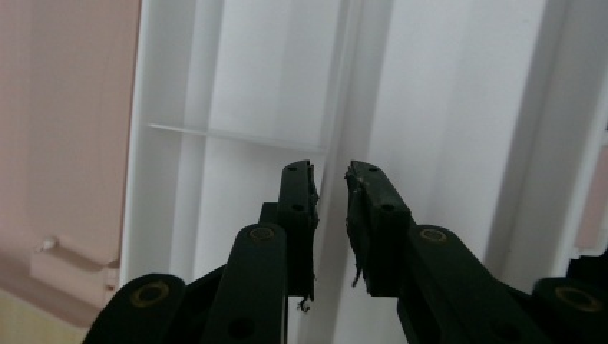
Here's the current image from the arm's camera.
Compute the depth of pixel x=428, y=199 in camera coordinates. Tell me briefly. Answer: Maybe 0.131 m.
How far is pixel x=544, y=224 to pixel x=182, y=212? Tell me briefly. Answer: Estimated: 0.152 m.
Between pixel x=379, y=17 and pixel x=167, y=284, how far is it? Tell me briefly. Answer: approx 0.124 m
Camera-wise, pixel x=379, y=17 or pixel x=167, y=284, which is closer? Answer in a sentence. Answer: Pixel x=167, y=284 is the nearer one.
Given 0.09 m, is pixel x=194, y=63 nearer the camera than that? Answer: No.
